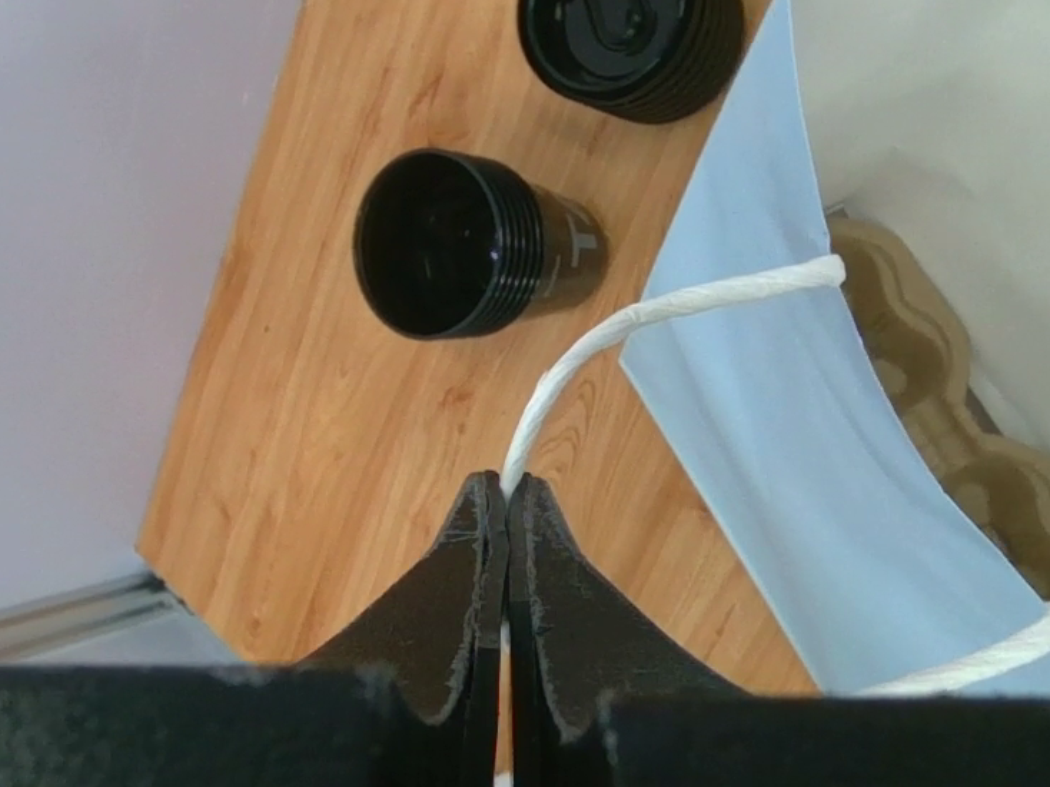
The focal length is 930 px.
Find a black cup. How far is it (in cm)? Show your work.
Location: (439, 269)
Opposite edges: (354, 243), (605, 243)
Size in the image = 605 - 354 = 251 px
Real size ≈ 13.7 cm
Distance from the camera = focal length · real size / size in the image = 930 · 13.7 / 251 = 50.8 cm
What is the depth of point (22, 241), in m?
0.577
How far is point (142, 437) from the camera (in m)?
0.736
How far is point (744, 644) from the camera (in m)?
0.497
